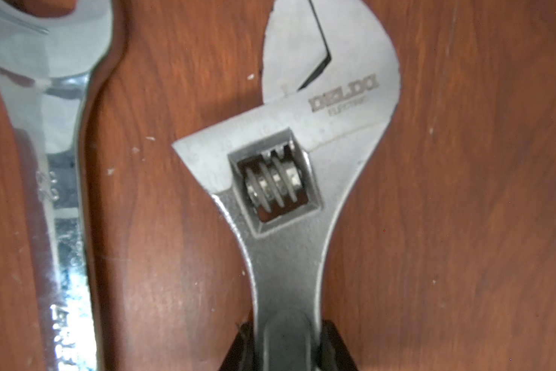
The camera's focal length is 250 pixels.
1. Along the approach axis only, how far from the fingertips to the smaller open-ended wrench at pixel [51, 60], in inches?
0.7
2. so is the smaller open-ended wrench at pixel [51, 60] left of the tool tip or what
Reply YES or NO.
YES.
3. Homework: given the wrist camera view, must the robot's hand move up or down to point directly at the smaller open-ended wrench at pixel [51, 60]?
up
